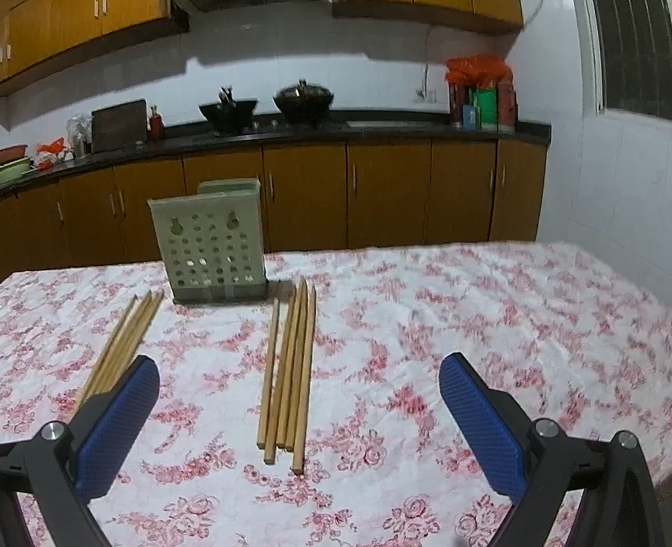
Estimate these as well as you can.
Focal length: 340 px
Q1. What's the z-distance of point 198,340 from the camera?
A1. ~35.1 cm.

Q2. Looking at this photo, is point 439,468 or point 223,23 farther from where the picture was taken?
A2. Point 223,23.

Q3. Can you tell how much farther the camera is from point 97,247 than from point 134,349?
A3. ~118.0 cm.

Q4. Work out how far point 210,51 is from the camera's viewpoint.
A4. ~163.7 cm.

